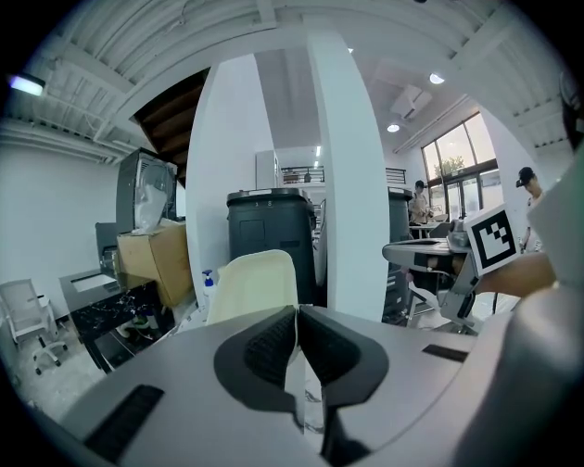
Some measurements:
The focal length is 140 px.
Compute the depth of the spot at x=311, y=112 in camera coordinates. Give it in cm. The camera is 375.9 centimeters from the spot at x=311, y=112.
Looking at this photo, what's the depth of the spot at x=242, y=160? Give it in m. 1.419 meters or so.
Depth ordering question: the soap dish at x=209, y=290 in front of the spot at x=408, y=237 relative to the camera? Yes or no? yes
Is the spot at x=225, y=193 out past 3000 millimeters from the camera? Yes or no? no
